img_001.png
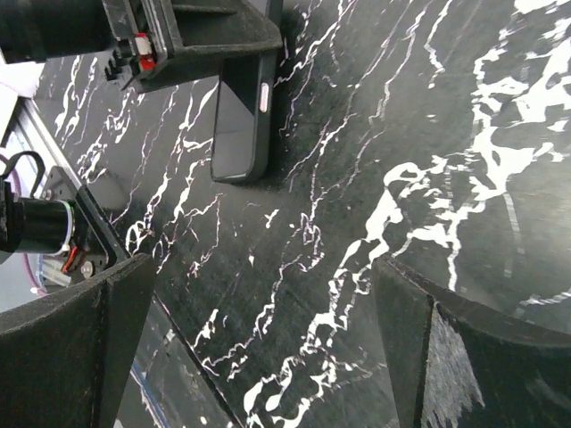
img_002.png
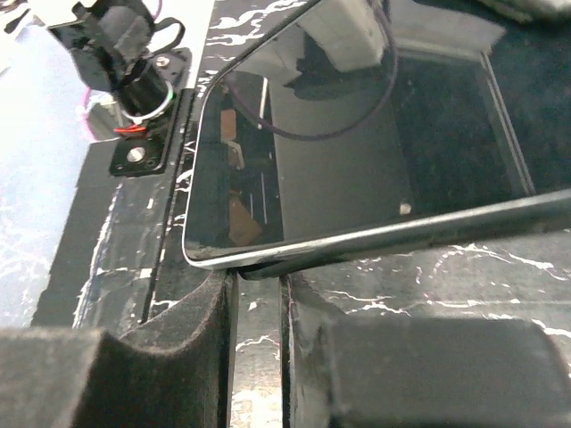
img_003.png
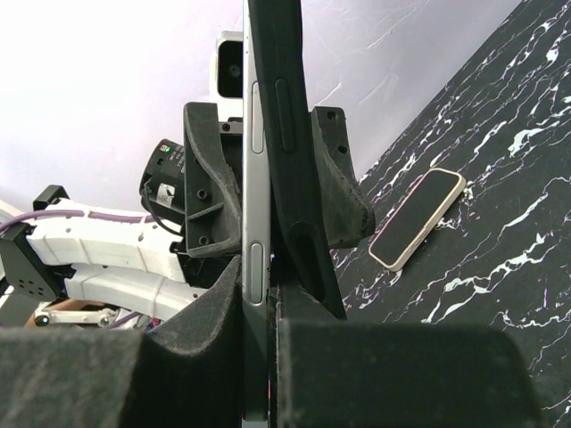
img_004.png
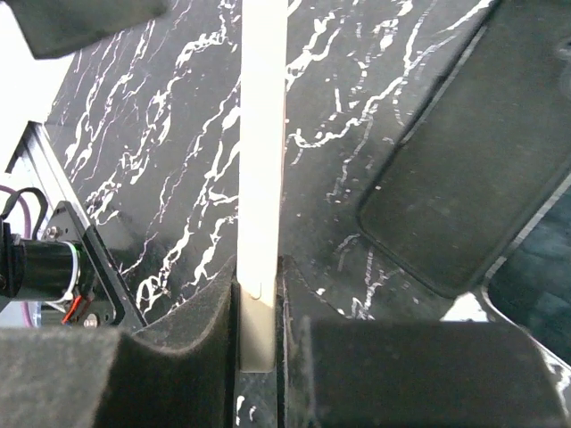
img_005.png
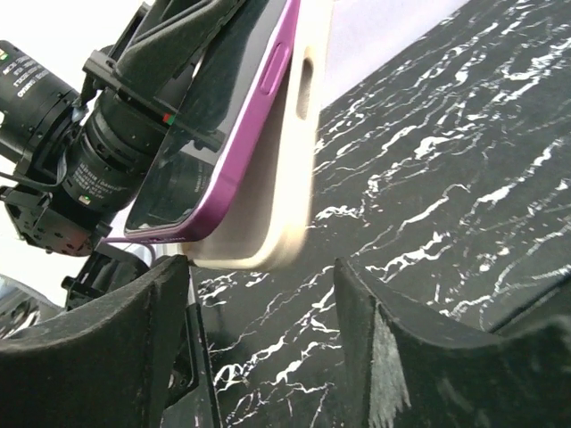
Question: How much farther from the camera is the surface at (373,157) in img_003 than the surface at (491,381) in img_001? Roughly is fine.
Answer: 67 cm.

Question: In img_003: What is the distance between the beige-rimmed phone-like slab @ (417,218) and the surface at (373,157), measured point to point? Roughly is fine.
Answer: Approximately 25 cm.

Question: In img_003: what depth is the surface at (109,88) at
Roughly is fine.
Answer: Approximately 65 cm.

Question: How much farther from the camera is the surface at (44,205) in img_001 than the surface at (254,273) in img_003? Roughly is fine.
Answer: 32 cm.

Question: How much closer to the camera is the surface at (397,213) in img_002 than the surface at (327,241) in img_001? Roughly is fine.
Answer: 18 cm.

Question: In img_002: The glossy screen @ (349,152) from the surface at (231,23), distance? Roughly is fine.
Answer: Approximately 52 cm.

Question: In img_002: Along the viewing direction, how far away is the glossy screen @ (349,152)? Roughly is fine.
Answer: Approximately 8 cm.

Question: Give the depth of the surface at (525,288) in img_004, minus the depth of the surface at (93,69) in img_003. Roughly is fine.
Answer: -47 cm.

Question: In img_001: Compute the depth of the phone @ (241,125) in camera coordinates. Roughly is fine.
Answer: Approximately 27 cm.

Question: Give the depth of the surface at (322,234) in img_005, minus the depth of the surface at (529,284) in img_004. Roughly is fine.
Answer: 30 cm.

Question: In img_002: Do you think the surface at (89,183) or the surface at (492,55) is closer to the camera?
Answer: The surface at (492,55).

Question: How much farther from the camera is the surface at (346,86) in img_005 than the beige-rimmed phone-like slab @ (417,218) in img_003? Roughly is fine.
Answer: 18 cm.

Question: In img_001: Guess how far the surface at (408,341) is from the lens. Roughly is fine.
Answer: Approximately 11 cm.

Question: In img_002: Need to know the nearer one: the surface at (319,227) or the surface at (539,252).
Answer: The surface at (319,227).

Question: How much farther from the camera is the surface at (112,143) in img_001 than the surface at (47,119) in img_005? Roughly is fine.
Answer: 19 cm.

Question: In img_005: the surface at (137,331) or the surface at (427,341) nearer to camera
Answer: The surface at (427,341).

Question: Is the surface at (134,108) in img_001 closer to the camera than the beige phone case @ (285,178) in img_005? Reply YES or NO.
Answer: NO.

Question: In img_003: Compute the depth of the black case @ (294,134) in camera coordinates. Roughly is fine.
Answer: Approximately 10 cm.

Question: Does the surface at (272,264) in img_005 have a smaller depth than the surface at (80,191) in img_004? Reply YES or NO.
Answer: YES.

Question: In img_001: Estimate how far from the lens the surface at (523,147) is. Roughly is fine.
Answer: Approximately 19 cm.

